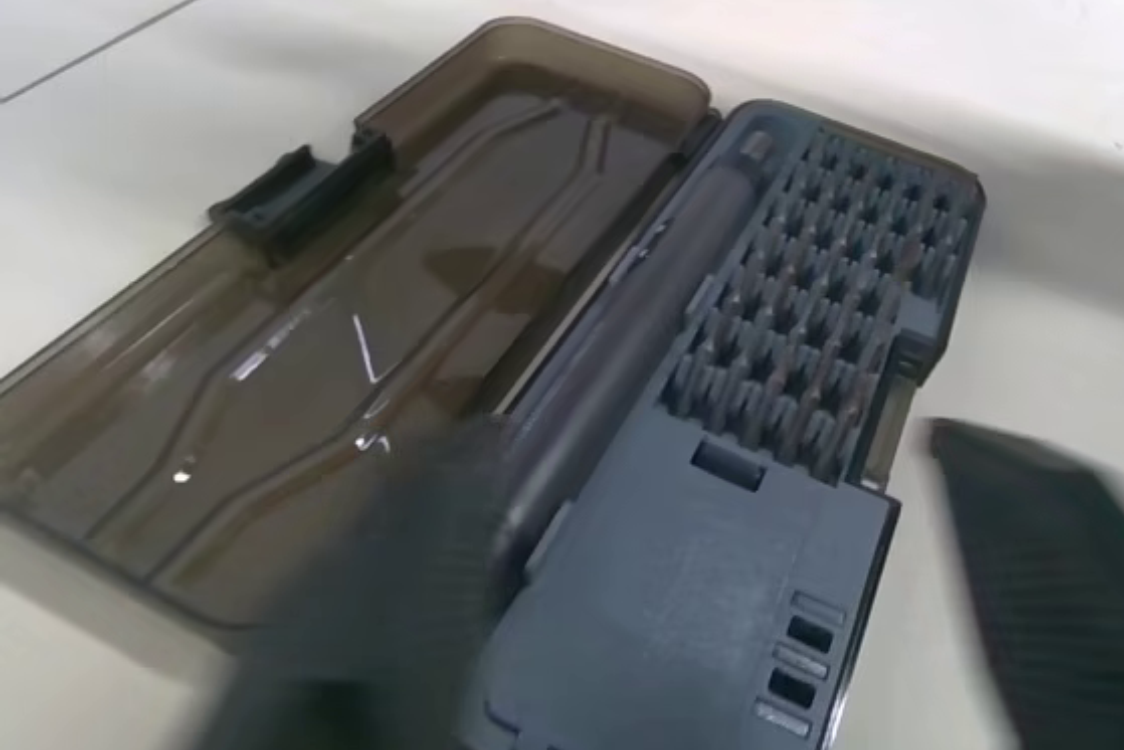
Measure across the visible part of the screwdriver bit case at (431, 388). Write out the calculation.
Physical span ≈ 16.6 cm
Opposite edges: (131, 289), (889, 540)
Span in pixels = √((889 − 131)² + (540 − 289)²) = 798 px
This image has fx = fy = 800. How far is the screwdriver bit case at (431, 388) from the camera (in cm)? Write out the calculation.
Depth = focal length × physical span ÷ span in pixels = 800 × 16.6 ÷ 798 = 16.6 cm
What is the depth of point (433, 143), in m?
0.228
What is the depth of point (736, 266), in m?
0.184
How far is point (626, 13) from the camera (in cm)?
29.5
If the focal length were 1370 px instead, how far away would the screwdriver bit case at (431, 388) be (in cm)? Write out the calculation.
Depth = focal length × physical span ÷ span in pixels = 1370 × 16.6 ÷ 798 = 28.5 cm
